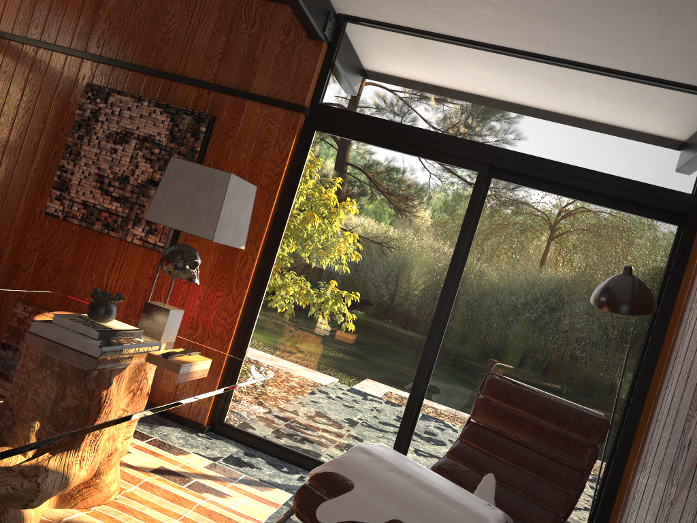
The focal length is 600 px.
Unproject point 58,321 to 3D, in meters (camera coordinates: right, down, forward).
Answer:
(-0.98, 0.20, 2.04)

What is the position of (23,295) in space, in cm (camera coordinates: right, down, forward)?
(-136, 14, 252)

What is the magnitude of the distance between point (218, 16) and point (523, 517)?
3185 millimetres

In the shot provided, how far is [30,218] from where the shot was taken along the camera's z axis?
3855mm

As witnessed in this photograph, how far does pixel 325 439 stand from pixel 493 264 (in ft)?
4.44

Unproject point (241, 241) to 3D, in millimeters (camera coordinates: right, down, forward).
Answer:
(-455, -86, 2576)

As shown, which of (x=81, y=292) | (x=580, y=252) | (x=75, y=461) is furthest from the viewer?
(x=81, y=292)

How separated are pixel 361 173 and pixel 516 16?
115cm

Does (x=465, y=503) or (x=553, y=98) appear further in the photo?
(x=553, y=98)

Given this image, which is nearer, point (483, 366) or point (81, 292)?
point (483, 366)

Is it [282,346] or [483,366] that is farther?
[282,346]

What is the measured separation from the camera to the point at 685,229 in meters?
3.06

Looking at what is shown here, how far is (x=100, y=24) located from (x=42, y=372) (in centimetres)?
298

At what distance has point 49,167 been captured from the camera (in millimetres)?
3855

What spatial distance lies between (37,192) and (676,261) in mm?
3763

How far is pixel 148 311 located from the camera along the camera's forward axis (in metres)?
2.45

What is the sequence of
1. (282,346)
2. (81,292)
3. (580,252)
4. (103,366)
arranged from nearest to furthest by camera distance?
(103,366) < (580,252) < (282,346) < (81,292)

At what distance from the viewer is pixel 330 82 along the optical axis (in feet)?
11.7

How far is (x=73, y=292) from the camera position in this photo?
3.74m

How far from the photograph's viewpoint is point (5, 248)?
12.7 ft

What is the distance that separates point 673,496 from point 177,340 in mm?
2081

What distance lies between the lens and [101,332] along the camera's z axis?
2.00 meters

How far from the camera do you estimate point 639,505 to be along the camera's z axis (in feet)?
8.73
